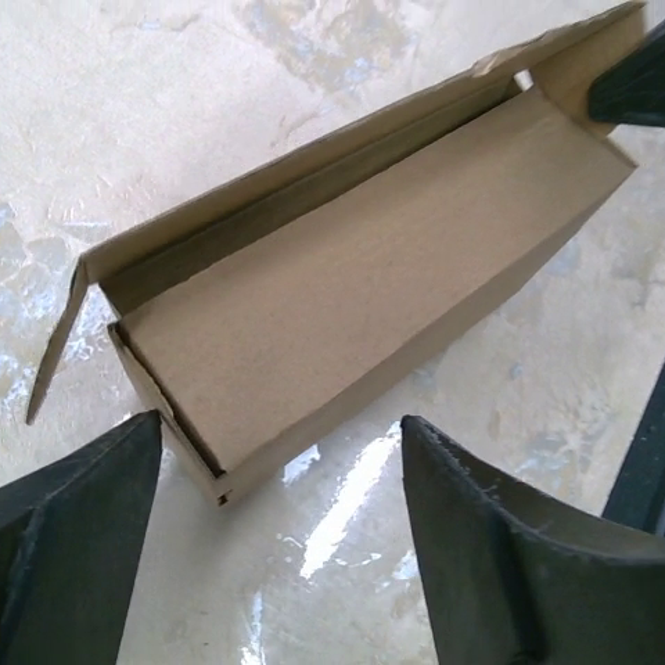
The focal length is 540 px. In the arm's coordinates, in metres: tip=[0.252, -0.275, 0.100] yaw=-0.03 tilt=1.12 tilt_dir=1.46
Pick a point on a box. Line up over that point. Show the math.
Box: at (287, 294)
Spot straight below the gripper: (279, 426)
Error right in the image ≈ 0.001 m
Error up in the image ≈ 0.036 m
Image right, in the arm's axes = (cos(yaw), sin(yaw)) = (cos(-0.03), sin(-0.03)) = (1.000, -0.030)
Image up, in the arm's axes = (-sin(yaw), cos(yaw)) = (0.030, 1.000)
Move = error right × image right + error up × image up = 0.001 × (1.000, -0.030) + 0.036 × (0.030, 1.000) = (0.002, 0.036) m
Goal = tip + move = (0.252, -0.275) + (0.002, 0.036) = (0.254, -0.239) m
Length of the move = √(0.002² + 0.036²) = 0.036 m
Lined up before moving (within 0.02 m)? 0.036 ≥ 0.02, so no
